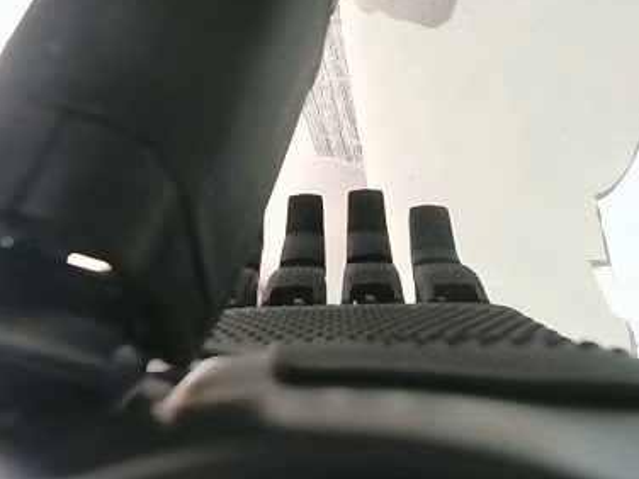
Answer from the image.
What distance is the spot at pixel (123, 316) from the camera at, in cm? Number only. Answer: 5.6
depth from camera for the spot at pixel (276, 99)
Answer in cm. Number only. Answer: 6.5
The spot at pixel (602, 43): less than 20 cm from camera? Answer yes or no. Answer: No
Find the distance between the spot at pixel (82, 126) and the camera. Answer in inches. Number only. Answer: 1.9
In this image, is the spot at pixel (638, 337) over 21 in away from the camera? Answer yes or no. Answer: No
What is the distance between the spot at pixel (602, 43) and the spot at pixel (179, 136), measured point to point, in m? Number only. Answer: 0.380
